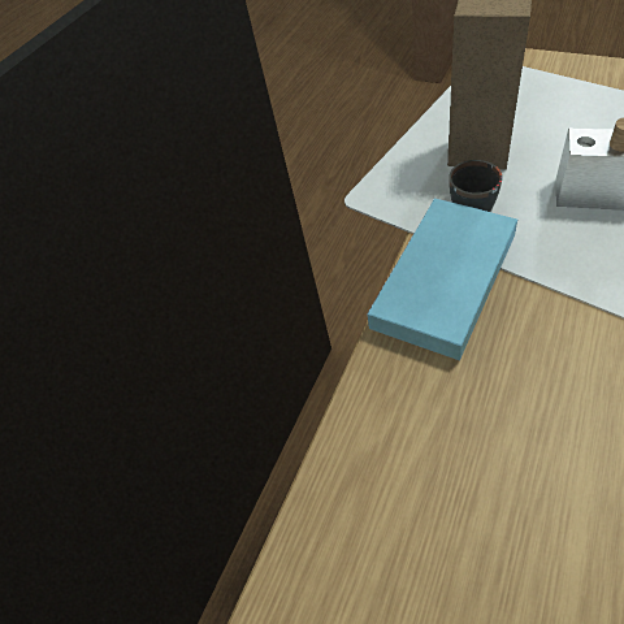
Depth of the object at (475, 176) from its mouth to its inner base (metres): 0.03 m
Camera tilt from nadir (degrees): 38 deg
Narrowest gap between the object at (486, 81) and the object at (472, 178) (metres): 0.03 m
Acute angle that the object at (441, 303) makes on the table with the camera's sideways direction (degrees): 61 deg
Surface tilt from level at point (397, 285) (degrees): 0 deg
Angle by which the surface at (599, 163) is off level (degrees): 88 deg
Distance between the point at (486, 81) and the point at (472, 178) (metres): 0.09 m
